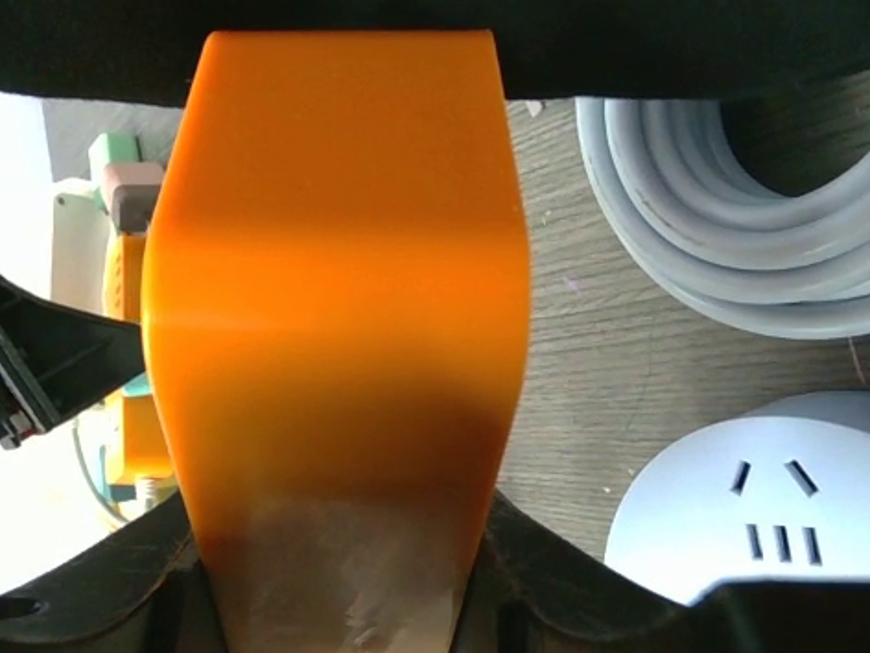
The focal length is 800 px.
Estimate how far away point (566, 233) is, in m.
0.24
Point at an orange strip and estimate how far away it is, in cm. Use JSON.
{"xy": [334, 286], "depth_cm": 6.4}
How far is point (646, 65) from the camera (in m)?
0.11
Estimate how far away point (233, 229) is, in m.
0.07
